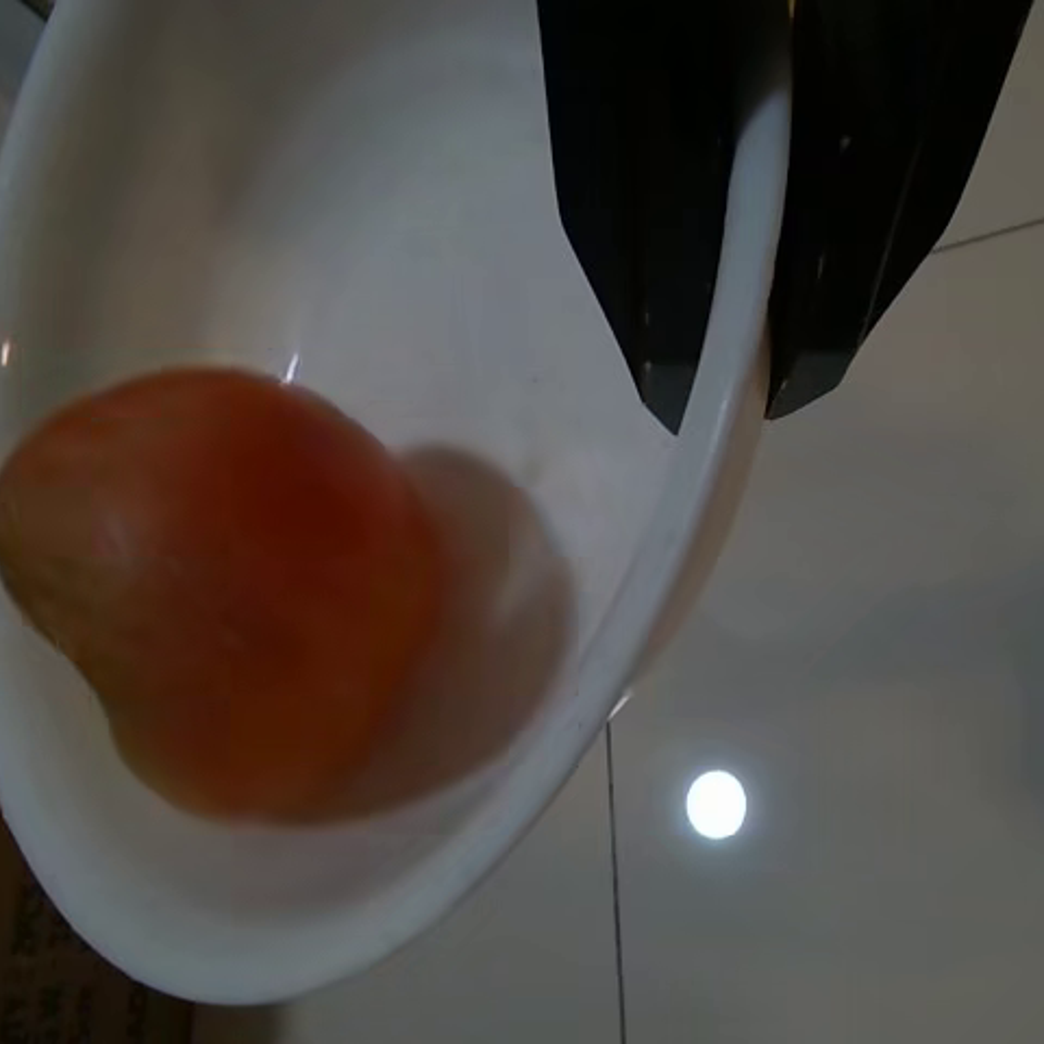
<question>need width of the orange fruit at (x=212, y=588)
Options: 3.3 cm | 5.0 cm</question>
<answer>5.0 cm</answer>
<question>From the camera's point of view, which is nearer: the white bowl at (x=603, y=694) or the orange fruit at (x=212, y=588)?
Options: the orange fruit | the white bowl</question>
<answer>the white bowl</answer>
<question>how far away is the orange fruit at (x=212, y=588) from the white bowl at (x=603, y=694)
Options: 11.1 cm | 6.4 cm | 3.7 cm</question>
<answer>6.4 cm</answer>
